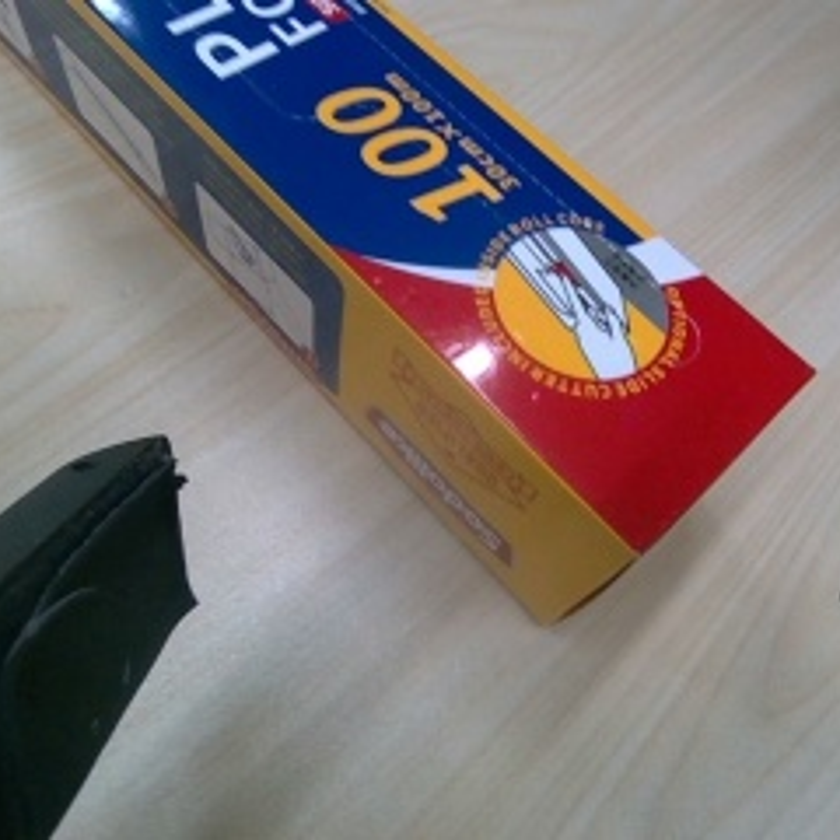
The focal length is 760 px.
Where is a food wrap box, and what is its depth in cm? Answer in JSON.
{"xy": [470, 295], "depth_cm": 12.7}
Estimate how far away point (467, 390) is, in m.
0.120
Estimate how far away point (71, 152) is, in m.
0.191
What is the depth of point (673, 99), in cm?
24.4
